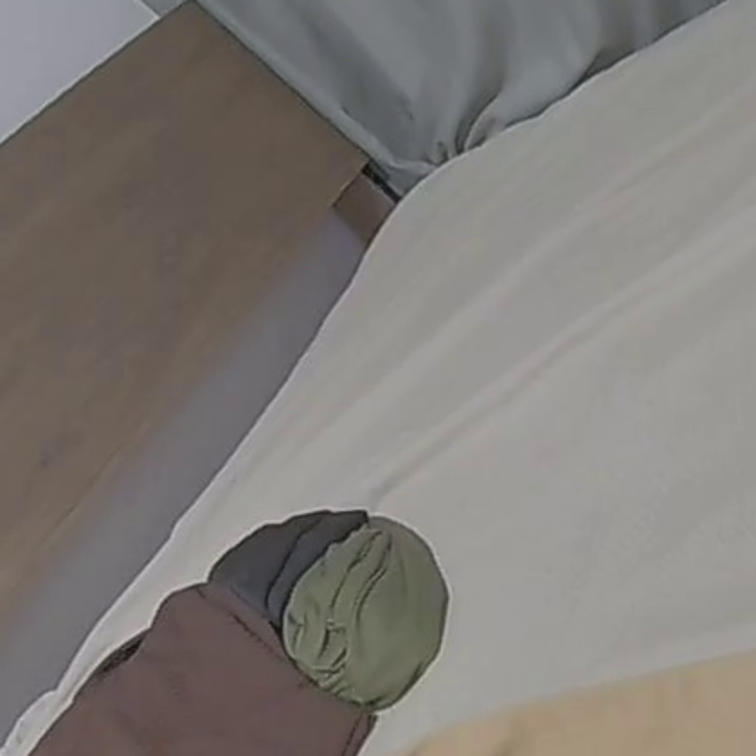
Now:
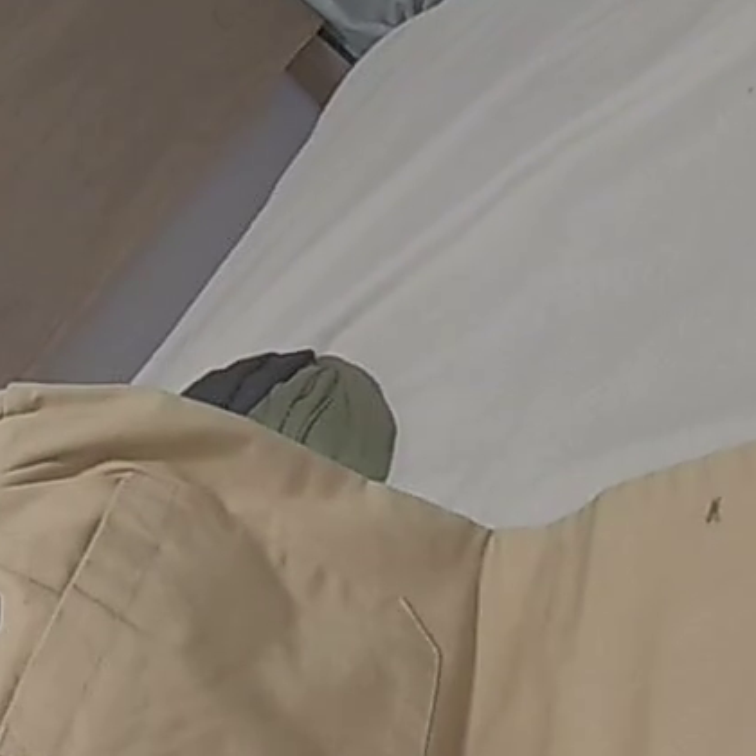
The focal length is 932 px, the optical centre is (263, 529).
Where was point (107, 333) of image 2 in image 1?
[155, 467]
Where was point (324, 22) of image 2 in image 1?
[369, 161]
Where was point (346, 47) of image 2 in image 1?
[390, 186]
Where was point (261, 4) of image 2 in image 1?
[310, 142]
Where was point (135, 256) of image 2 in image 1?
[185, 391]
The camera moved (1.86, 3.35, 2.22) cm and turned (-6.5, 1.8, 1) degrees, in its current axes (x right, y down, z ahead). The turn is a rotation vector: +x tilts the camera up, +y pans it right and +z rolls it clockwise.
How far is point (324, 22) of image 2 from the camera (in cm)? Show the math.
In image 1: (369, 161)
Lens distortion: too large to triangulate
Estimated depth ~ 135.2 cm
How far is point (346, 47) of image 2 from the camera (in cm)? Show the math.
In image 1: (390, 186)
Lens distortion: too large to triangulate
Estimated depth ~ 137.0 cm
